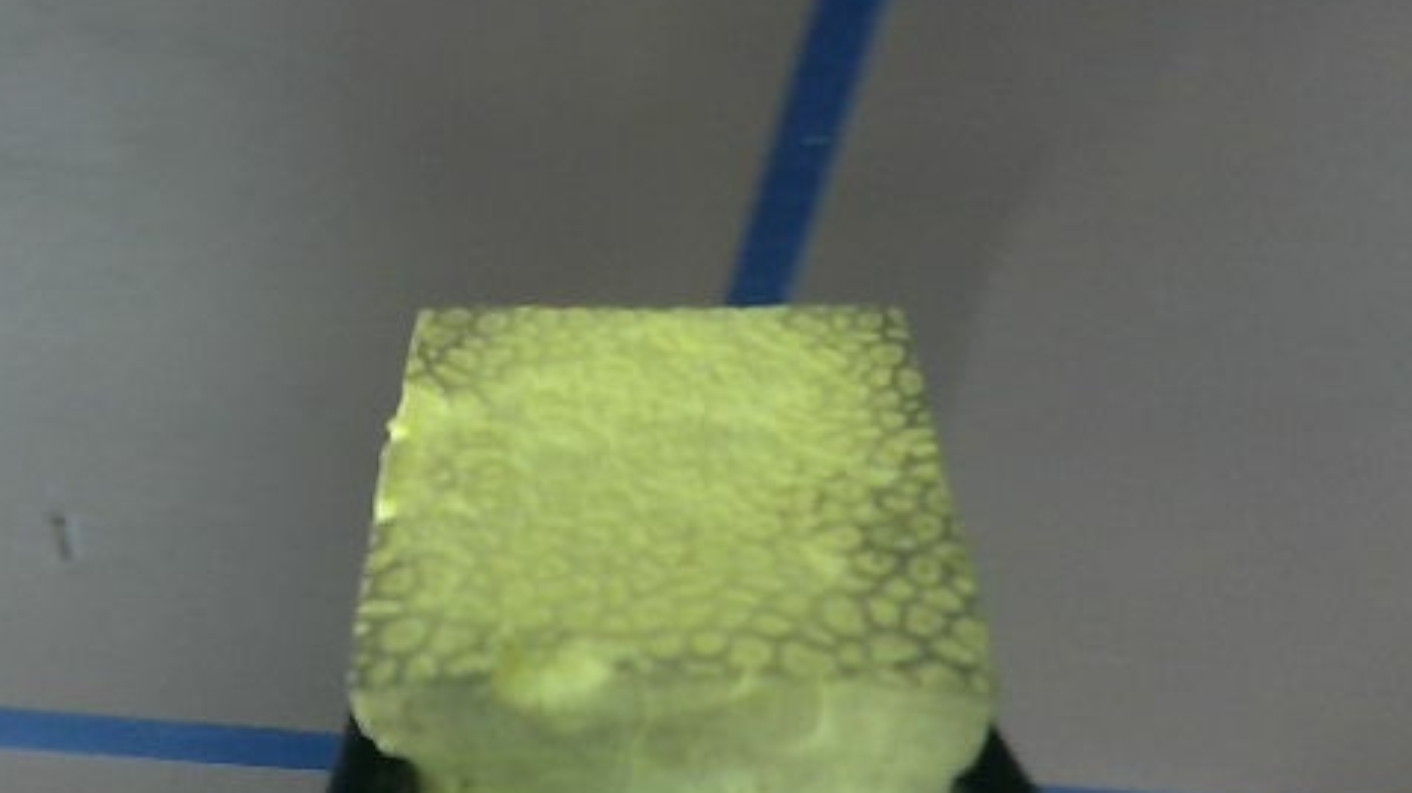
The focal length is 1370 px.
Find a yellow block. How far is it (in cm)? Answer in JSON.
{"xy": [673, 569], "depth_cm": 13.0}
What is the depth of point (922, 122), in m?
0.200
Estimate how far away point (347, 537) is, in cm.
22.9
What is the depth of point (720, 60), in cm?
19.4
